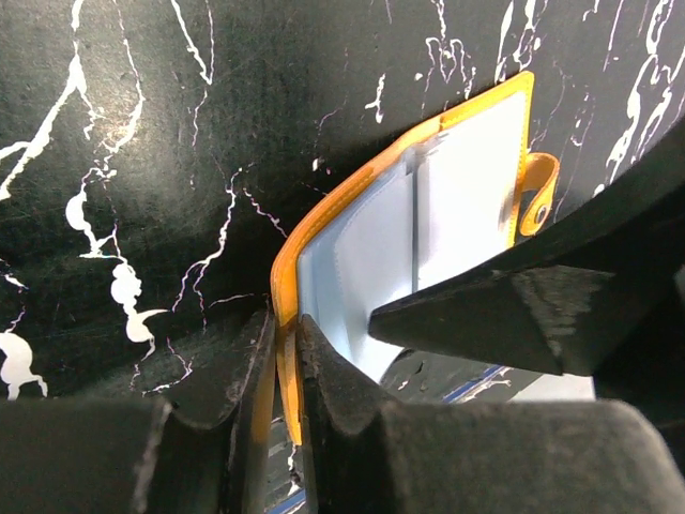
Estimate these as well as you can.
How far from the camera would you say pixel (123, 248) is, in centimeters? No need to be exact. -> I'd say 12 cm.
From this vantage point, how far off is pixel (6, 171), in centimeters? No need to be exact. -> Depth: 9 cm.
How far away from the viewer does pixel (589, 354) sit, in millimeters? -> Maybe 160 mm.
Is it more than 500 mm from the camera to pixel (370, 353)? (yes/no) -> no
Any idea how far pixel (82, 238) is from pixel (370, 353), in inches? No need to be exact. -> Approximately 5 in.
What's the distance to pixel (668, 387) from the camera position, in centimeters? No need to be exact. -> Depth: 13 cm.
